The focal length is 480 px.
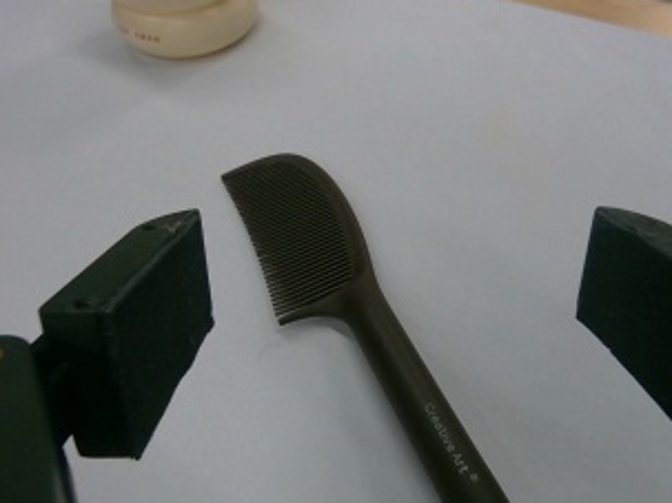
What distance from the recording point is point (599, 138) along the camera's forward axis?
0.879ft

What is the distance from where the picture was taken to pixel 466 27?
350 mm

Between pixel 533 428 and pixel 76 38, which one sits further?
pixel 76 38

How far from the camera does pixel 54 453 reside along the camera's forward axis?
5.3cm

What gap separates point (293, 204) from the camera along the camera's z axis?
24.8 centimetres

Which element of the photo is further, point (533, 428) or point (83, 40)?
point (83, 40)

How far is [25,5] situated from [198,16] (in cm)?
19.1

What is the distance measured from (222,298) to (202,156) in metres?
0.100

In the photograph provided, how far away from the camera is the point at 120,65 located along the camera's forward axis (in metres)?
0.344

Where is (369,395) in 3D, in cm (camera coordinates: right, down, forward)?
(1.3, 5.7, 19.0)

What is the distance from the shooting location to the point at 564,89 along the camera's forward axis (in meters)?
0.297

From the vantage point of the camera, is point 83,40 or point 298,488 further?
point 83,40

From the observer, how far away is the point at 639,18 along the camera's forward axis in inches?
14.61

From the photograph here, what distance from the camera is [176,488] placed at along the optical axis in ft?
0.576

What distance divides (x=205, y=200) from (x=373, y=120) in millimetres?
111

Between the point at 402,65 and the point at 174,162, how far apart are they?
0.540 ft

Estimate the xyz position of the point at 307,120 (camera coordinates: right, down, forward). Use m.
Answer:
(-0.017, -0.080, 0.296)

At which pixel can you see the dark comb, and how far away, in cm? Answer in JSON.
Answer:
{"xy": [307, 240], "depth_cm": 23.3}
